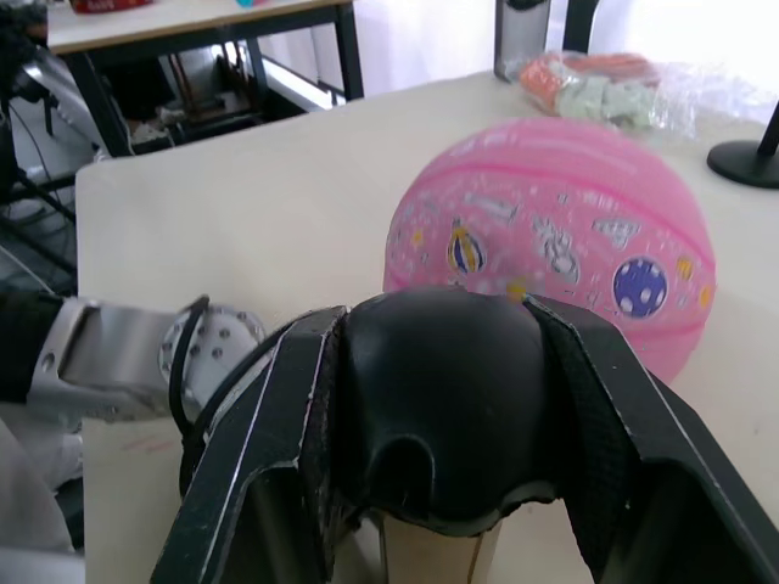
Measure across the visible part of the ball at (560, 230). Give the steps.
Real size ~ 16.6 cm
Edge pixels: (414, 182), (715, 281)
Size in pixels = sqrt((715 - 414)**2 + (281 - 182)**2) = 317 px
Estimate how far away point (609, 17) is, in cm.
88.0
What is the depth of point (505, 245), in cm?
22.2
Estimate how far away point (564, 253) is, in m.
0.215
